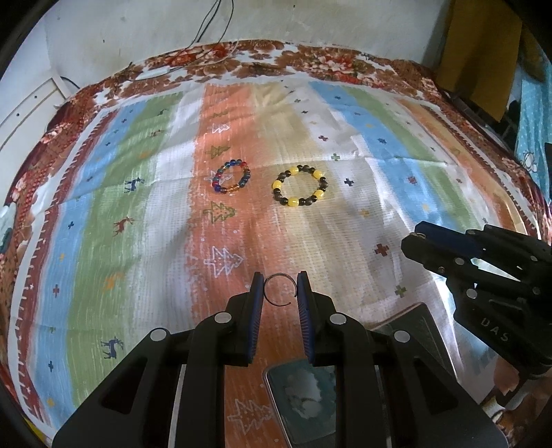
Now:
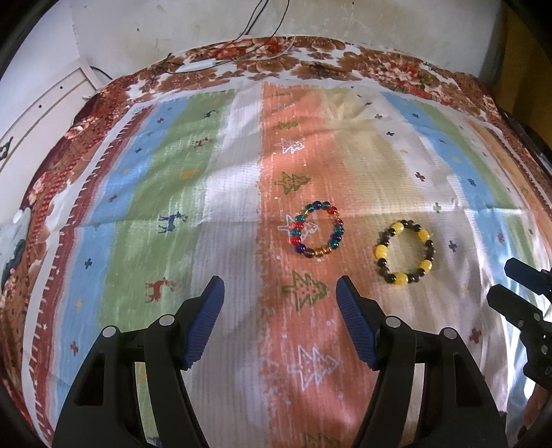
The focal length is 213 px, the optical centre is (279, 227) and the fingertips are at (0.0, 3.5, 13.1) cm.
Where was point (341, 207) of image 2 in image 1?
[251, 162]
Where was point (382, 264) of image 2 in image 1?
[276, 192]
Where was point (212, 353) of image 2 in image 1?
[155, 258]
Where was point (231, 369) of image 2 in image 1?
[166, 267]
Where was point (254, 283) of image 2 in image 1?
[185, 211]
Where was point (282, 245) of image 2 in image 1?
[206, 188]
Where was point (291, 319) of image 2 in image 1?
[208, 229]
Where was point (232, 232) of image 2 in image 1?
[173, 185]
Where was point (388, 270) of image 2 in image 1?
[281, 195]
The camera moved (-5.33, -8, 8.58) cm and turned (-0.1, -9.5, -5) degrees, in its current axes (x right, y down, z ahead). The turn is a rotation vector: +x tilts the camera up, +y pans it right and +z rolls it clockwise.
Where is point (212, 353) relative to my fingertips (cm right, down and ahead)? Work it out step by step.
In image 1: (155, 258)
Lens distortion: too large to triangulate
Depth by eye ~ 14.7 cm
Right of the camera ~ -5.6 cm
Down from the camera ~ 10.5 cm
From the fingertips = (right, down, depth) - fingertips = (-5.6, 10.5, 14.7) - (0.0, 3.5, 13.1) = (-5.6, 7.0, 1.6) cm
Would closing now pinch that exact spot? no
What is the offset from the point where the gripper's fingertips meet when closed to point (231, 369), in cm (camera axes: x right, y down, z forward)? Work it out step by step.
In image 1: (166, 267)
Lens distortion: too large to triangulate
Depth by eye ~ 14.0 cm
Right of the camera ~ -3.9 cm
Down from the camera ~ 11.5 cm
From the fingertips = (right, down, depth) - fingertips = (-3.9, 11.5, 14.0) - (0.0, 3.5, 13.1) = (-3.9, 8.0, 0.9) cm
Would closing now pinch that exact spot? no
